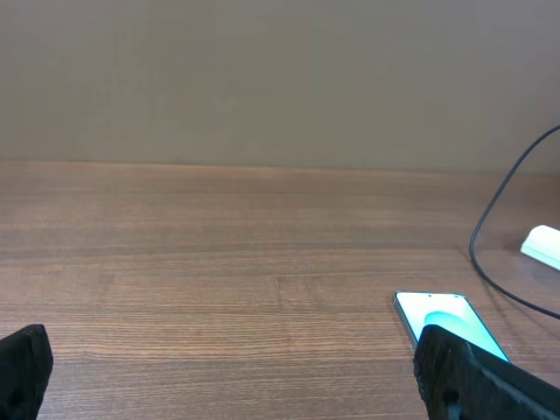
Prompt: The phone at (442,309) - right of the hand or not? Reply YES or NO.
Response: YES

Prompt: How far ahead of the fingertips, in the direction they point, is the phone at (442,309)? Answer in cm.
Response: 20.3 cm

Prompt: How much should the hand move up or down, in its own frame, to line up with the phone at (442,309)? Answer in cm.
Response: 16.4 cm down

